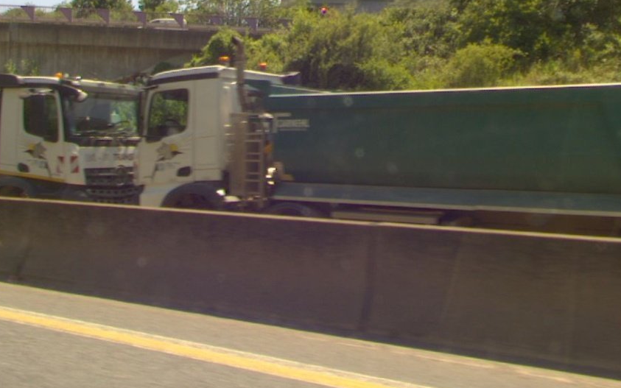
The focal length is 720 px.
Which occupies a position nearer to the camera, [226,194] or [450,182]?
[450,182]

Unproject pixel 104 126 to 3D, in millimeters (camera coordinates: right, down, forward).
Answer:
(-4268, -1350, 14718)

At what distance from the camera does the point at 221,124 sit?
11.1 m

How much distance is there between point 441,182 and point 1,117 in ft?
27.4

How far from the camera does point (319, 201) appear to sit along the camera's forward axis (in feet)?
33.3

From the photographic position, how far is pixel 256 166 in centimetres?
1099

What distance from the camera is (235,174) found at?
11.0 meters

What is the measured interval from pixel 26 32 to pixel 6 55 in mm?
2282

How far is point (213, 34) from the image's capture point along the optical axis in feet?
143

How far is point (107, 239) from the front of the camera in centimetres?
719

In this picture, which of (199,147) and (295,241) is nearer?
(295,241)

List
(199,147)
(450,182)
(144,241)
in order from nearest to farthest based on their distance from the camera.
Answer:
(144,241) < (450,182) < (199,147)

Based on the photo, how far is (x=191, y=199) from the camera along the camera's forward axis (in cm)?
1196

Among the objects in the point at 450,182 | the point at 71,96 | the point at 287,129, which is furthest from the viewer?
the point at 71,96

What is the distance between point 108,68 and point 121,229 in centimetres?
3936

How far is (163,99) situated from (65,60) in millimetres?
35209

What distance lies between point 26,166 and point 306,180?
559 cm

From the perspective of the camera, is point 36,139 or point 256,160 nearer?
point 256,160

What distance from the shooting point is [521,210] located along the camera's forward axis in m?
8.78

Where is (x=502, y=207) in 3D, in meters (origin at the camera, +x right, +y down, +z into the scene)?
(2.31, 0.15, 8.92)

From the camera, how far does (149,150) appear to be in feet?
38.7

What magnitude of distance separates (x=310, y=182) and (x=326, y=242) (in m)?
4.55

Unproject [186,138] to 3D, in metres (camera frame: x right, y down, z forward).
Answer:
(-1.99, -0.85, 11.36)
